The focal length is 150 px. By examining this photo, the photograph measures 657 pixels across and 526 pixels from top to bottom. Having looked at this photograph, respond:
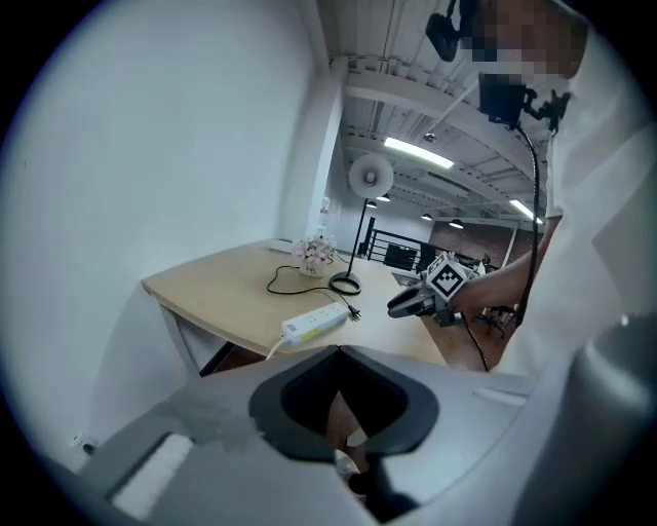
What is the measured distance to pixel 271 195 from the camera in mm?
1041

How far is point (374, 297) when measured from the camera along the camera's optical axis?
60.8 cm

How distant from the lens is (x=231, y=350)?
94.0 centimetres

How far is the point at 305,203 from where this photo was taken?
1.326m

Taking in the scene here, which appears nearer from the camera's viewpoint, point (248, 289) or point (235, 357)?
point (248, 289)

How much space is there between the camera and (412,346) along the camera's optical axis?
36.1cm

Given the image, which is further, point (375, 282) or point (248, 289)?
point (375, 282)

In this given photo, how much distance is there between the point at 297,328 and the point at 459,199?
508.4cm

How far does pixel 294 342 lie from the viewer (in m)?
0.306

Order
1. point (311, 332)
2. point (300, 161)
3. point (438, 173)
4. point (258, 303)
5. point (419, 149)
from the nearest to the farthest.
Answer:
point (311, 332)
point (258, 303)
point (300, 161)
point (419, 149)
point (438, 173)

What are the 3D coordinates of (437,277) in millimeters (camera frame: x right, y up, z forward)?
(238, -29, 303)

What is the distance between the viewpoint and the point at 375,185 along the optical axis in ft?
1.574

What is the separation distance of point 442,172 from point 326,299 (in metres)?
3.781

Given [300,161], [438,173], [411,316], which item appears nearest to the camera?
[411,316]

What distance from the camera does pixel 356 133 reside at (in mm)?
2353

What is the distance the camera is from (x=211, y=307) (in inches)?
13.21

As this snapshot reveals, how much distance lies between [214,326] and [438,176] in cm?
431.4

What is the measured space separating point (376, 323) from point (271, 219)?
105.8cm

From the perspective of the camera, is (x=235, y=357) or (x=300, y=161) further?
(x=300, y=161)

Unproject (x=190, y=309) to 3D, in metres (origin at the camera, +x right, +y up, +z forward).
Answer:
(-0.352, -0.114, 0.305)

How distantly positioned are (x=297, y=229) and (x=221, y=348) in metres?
1.132

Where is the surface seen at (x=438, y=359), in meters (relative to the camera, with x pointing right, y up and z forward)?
(0.282, -0.245, 0.317)

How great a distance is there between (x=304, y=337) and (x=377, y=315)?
265 mm
